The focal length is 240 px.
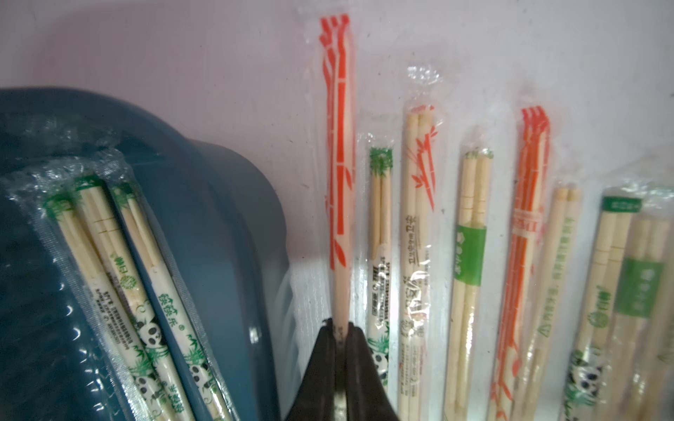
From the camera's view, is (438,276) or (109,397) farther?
(109,397)

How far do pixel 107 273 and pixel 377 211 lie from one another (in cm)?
15.3

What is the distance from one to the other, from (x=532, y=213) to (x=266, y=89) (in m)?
0.134

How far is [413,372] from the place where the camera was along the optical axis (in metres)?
0.129

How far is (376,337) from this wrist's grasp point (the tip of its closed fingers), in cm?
4.3

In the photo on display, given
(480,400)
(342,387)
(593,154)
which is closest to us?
(342,387)

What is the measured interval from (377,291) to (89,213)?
15.5 centimetres

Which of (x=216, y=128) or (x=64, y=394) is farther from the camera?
(x=64, y=394)

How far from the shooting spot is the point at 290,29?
106 millimetres

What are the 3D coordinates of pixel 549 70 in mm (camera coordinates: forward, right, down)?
(100, 90, -54)

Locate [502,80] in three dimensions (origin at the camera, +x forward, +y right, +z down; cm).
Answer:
(10.2, 7.1, -5.1)

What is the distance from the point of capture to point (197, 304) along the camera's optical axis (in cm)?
13.3

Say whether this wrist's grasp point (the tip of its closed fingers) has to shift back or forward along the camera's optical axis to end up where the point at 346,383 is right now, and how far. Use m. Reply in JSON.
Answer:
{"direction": "back", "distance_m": 0.028}

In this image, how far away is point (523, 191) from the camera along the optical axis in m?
0.107

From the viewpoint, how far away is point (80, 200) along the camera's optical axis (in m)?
0.121

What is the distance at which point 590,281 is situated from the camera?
11.3 centimetres

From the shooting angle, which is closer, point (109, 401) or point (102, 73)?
point (102, 73)

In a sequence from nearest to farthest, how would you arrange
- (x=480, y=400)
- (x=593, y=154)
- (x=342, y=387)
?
(x=342, y=387) < (x=593, y=154) < (x=480, y=400)

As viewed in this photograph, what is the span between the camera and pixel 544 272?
0.113 m

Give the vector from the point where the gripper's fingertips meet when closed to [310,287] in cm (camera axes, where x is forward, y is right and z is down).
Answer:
(3.2, -1.5, -1.0)

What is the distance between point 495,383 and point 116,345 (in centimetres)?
21.5

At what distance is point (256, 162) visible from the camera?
11.8 centimetres

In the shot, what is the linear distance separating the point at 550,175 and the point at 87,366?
0.270 meters

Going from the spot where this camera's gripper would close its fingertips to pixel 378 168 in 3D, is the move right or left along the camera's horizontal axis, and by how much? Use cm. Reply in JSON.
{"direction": "right", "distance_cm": 2.0}

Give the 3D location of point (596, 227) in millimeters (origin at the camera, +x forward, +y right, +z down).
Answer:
(109, 120, 9)

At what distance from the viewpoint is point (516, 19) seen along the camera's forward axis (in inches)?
3.83

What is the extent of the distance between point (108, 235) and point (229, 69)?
0.104 metres
